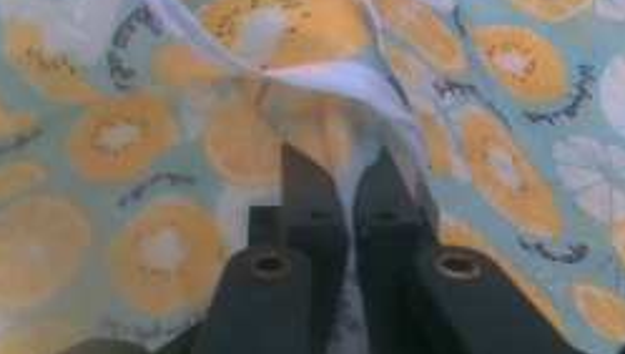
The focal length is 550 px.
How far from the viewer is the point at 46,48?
155 millimetres

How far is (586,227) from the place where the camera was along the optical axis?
196mm

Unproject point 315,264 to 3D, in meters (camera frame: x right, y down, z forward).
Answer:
(0.000, 0.013, 0.082)

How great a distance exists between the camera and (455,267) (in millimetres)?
74

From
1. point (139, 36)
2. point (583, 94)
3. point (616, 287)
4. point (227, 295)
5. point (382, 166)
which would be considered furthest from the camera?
point (583, 94)

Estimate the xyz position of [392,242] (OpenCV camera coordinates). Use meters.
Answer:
(0.012, 0.009, 0.081)

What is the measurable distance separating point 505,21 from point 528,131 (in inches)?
2.17

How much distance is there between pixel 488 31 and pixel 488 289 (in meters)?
0.193

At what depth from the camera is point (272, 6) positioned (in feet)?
0.434

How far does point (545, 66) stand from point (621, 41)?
33 mm

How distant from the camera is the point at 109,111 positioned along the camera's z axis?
0.519ft

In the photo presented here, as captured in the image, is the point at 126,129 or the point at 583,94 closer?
the point at 126,129

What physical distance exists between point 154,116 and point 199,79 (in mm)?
20

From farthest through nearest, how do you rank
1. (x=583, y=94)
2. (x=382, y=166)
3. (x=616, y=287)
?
(x=583, y=94), (x=616, y=287), (x=382, y=166)

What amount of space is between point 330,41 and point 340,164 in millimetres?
35

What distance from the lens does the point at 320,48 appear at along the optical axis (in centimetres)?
11.9

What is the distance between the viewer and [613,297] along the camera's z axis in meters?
0.180

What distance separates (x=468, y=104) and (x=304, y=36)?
0.363 ft

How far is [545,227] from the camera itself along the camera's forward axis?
0.630 feet

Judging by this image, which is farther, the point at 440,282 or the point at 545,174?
the point at 545,174

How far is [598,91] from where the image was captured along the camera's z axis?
8.75 inches

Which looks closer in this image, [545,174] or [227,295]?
[227,295]

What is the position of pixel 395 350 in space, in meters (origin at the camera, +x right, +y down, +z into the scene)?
(0.011, 0.024, 0.079)
